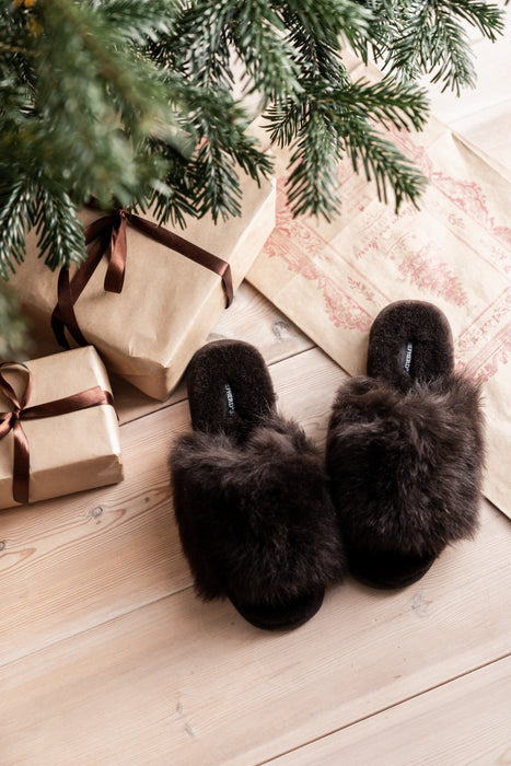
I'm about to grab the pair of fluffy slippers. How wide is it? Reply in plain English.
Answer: It's about 25.5 cm across.
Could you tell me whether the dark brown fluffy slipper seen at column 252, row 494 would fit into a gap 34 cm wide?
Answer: Yes.
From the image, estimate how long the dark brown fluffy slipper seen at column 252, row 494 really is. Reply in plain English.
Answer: That's around 26.5 cm.
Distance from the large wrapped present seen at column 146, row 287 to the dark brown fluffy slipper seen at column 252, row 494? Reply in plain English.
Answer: That's roughly 21.8 cm.
